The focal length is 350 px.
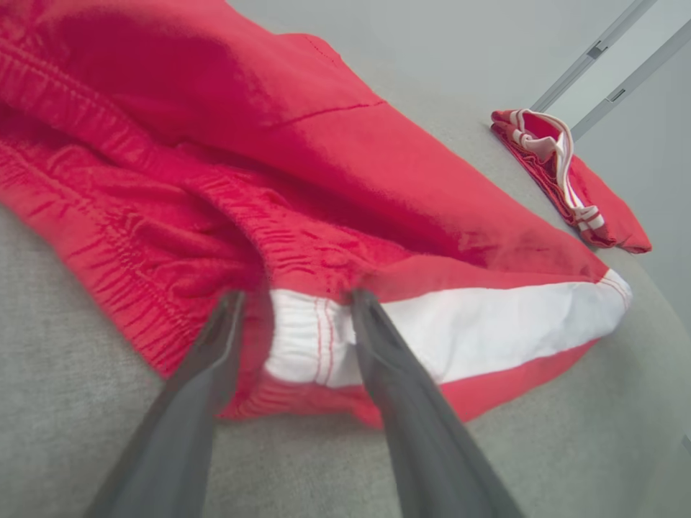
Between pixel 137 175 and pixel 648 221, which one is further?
pixel 648 221

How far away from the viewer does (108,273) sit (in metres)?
0.102

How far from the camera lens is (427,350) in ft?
0.445

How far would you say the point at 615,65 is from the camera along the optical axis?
34.29 inches

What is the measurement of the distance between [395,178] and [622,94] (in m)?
1.003

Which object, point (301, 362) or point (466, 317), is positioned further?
point (466, 317)

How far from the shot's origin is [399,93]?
0.344 metres

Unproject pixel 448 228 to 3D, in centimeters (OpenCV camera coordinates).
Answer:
(4.8, -1.4, 17.6)

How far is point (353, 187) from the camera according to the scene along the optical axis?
148 millimetres

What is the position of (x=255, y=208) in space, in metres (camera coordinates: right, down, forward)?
(-0.031, -0.017, 0.119)

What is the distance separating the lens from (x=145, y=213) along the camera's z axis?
115 mm

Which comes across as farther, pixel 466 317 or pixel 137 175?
pixel 466 317

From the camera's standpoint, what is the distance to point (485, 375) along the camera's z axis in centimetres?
15.9

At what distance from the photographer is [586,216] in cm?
34.3

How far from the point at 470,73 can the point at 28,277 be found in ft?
3.090

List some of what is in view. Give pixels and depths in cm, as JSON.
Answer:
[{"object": "garment", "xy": [348, 143], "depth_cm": 14.5}]

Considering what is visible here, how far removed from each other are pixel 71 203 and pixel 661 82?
1111 millimetres

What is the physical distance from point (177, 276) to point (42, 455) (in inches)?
2.26
